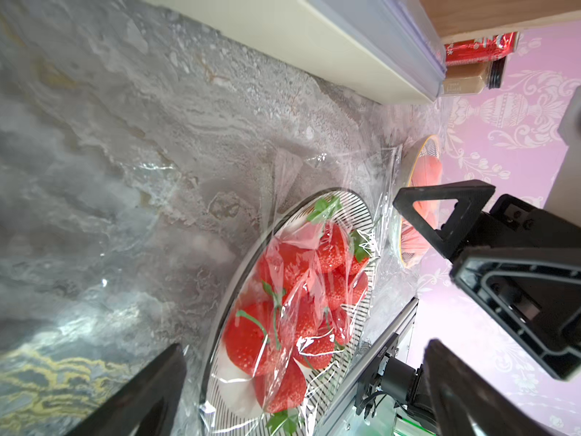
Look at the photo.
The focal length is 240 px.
[request] Where along the depth axis is the point at 552,163, counting from the camera? Spell it out.
[reply] fifty-four centimetres
[request] Could you estimate how far the plastic wrap at pixel 322,271 is from the camera? Spell it out.
[reply] eighteen centimetres
[request] Estimate how far from the lens the point at 17,356 is. Spell it out.
[reply] ten centimetres
